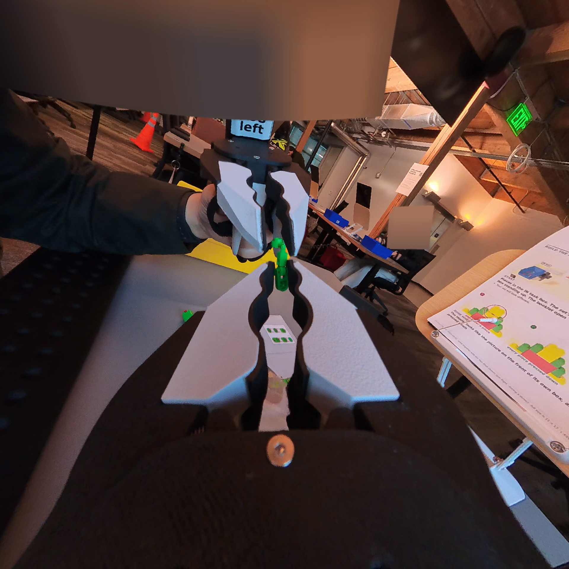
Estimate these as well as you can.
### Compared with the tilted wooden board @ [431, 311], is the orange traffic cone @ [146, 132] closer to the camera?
nope

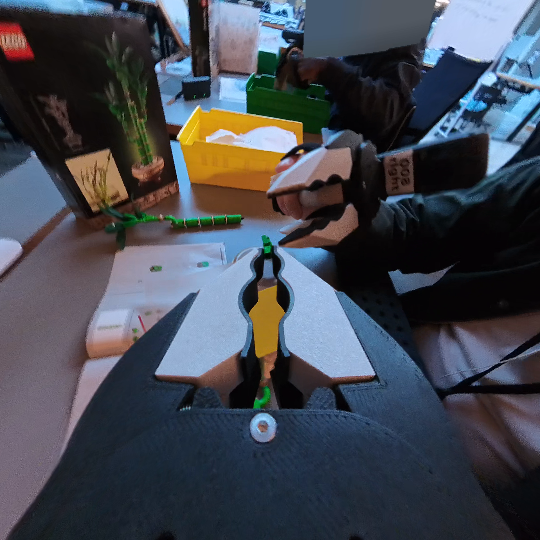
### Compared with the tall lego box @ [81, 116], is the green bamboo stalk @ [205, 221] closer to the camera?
nope

